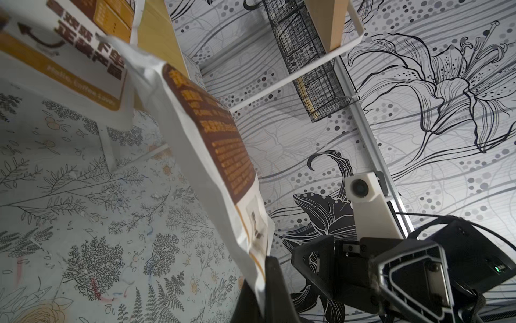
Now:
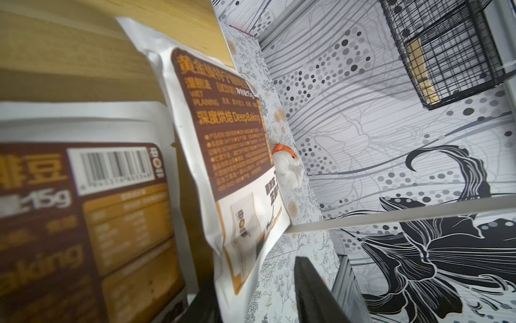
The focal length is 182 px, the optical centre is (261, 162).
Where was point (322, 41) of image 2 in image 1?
[249, 76]
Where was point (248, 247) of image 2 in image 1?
moved
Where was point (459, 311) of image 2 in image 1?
hidden
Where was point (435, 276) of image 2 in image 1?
hidden
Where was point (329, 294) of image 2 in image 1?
on the gripper
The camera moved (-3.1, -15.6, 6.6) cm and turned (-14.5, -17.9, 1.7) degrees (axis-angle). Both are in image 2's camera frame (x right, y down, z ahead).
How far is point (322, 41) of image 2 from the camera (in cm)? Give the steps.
Same point in image 1: (249, 76)
Lens distortion: small, but non-square pixels can throw off triangulation
Depth by eye ≈ 53.3 cm
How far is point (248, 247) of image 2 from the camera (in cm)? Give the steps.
Same point in image 1: it moved, so can't triangulate
Depth by eye ≈ 9.2 cm
